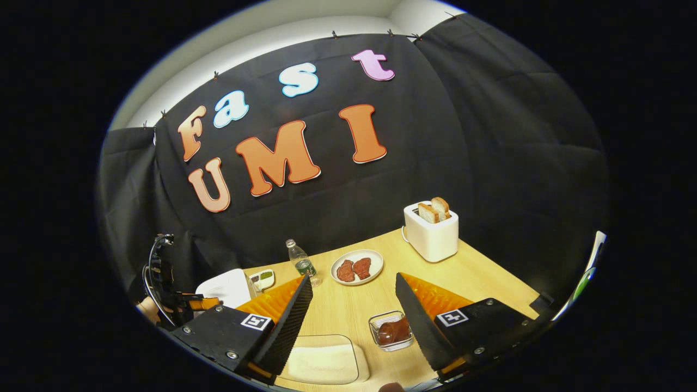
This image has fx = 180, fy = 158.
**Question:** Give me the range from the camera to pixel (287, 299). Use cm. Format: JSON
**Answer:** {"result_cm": 9.6}

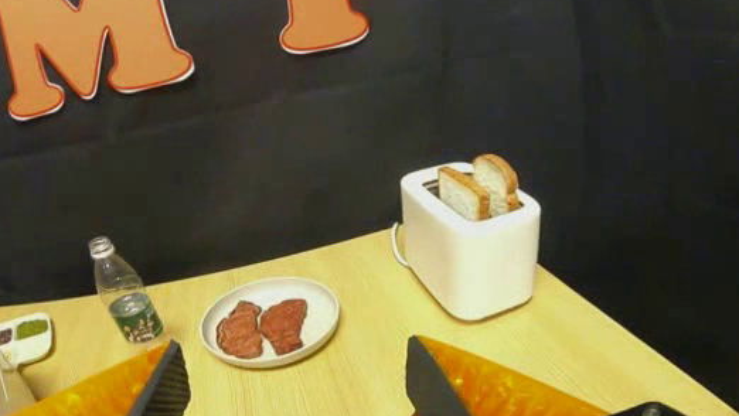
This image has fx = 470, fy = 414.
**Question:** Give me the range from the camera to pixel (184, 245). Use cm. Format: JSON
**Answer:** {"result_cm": 82.6}

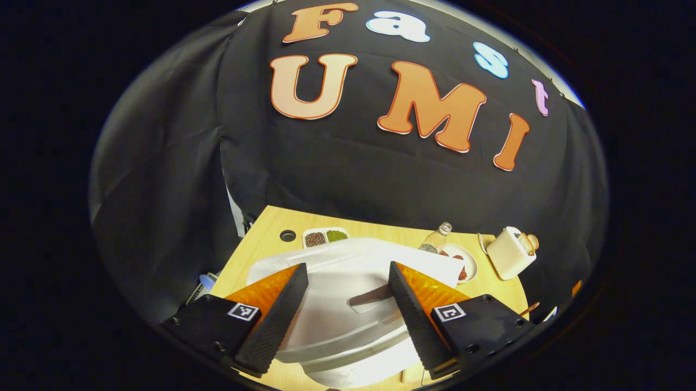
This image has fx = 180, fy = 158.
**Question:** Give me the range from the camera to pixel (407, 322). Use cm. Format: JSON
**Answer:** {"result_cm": 8.0}

